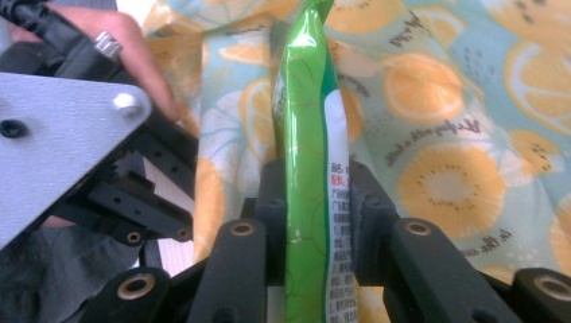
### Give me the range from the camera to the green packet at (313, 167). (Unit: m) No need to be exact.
About 0.08 m

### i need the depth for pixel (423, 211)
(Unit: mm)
About 156 mm

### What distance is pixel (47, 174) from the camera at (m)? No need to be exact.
About 0.10 m

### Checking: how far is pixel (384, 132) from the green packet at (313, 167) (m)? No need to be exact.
About 0.11 m

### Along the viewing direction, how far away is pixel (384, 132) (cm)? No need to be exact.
About 17 cm

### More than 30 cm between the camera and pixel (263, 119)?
No

